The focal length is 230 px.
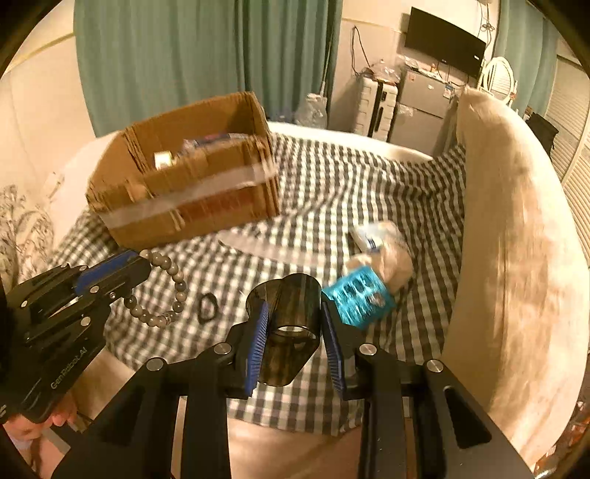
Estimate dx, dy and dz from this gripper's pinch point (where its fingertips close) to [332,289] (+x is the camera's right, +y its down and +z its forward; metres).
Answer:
(0.045, 0.015, 0.144)

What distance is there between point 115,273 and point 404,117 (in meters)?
1.840

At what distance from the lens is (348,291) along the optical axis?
0.886 feet

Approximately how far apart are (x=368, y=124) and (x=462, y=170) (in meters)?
1.410

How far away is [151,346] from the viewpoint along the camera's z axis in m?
0.232

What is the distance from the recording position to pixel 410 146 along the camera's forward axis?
1531 millimetres

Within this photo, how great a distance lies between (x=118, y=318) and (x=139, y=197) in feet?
0.589

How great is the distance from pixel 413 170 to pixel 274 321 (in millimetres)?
463

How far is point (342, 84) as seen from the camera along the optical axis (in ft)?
5.269

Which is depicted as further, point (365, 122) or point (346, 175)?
point (365, 122)

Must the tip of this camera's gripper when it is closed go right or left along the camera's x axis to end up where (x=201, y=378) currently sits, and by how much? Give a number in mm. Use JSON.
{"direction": "left", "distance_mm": 30}

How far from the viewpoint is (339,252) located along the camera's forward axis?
0.332 metres

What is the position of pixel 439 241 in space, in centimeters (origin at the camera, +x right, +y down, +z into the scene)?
(22.5, -0.8, 30.3)

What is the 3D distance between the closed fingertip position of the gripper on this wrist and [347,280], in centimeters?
16.2

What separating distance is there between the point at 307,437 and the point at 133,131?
56.5 centimetres

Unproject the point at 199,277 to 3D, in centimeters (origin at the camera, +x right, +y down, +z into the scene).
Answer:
(-13.3, 4.2, 29.7)

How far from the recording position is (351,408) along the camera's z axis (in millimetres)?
198

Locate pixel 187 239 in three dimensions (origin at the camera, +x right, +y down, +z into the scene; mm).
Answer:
(-171, -12, 333)

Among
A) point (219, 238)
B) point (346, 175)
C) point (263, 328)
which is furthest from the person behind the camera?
point (346, 175)

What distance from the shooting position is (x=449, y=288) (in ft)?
0.747

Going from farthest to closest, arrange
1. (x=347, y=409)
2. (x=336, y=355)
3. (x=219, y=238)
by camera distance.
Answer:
(x=219, y=238) → (x=347, y=409) → (x=336, y=355)

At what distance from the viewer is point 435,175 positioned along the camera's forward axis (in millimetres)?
409

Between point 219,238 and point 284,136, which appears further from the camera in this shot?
point 284,136

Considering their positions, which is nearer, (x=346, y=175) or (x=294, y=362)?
(x=294, y=362)

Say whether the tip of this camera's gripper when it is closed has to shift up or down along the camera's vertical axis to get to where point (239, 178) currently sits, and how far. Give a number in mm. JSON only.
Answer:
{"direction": "up", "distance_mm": 124}

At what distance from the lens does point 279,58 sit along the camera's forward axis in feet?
5.051

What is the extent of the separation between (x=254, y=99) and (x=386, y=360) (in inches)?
16.01
